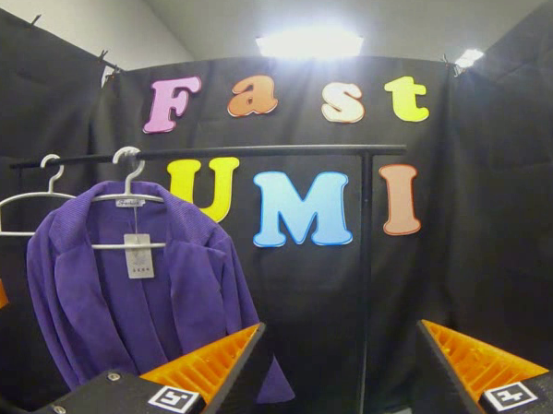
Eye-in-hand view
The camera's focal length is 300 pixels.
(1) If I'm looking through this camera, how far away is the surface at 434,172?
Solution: Roughly 101.5 centimetres from the viewpoint.
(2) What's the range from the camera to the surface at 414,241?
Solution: That's 101.2 centimetres.
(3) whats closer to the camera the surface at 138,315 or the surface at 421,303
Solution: The surface at 138,315 is closer.
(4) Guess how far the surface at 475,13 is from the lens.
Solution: It's roughly 172.1 centimetres from the lens.
